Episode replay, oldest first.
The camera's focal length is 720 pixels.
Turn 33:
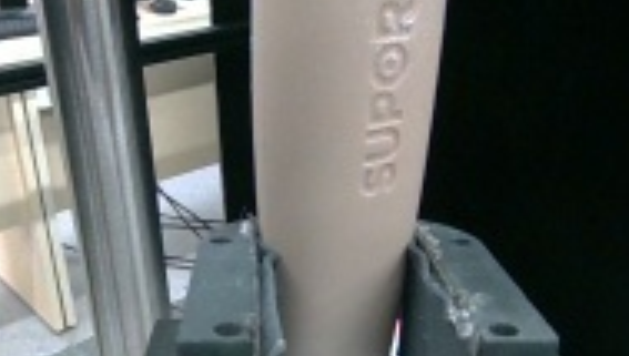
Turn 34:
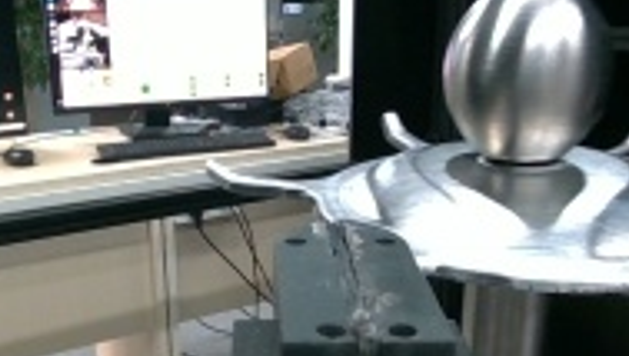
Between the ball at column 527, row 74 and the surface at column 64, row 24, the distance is 1.8m.
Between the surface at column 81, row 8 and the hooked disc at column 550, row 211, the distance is 1.8m.
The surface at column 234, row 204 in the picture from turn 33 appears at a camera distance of 1.6m.
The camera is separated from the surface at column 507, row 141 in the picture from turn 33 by 1.3m.
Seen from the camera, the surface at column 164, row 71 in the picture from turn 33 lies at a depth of 1.7m.
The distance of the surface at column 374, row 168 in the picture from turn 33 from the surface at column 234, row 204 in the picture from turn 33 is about 1.5m.
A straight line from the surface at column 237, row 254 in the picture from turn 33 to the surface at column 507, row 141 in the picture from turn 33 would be 1.3m long.
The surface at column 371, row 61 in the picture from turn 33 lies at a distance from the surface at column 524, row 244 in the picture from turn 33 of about 1.3m.
